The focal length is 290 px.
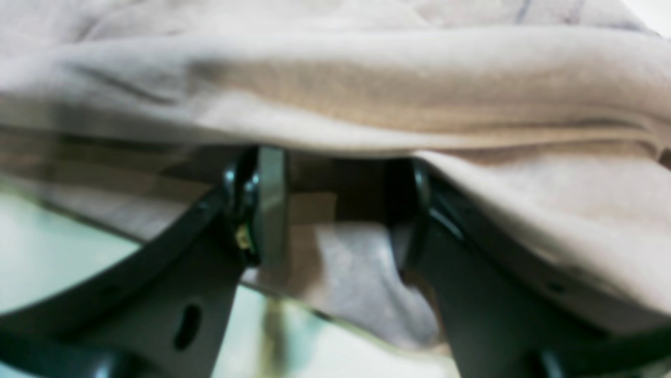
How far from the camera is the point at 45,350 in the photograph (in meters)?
0.04

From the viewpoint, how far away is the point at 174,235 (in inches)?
2.74
